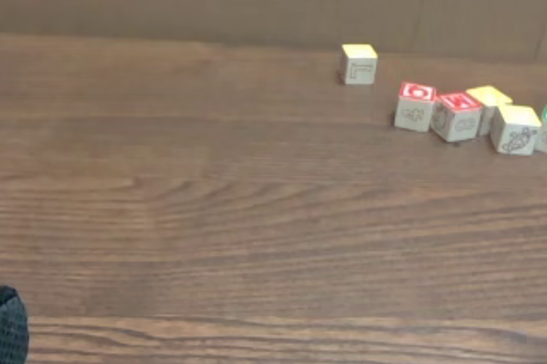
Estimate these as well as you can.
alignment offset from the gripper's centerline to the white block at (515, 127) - right by 16 centimeters, down by 13 centimeters
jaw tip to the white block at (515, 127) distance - 39 centimeters
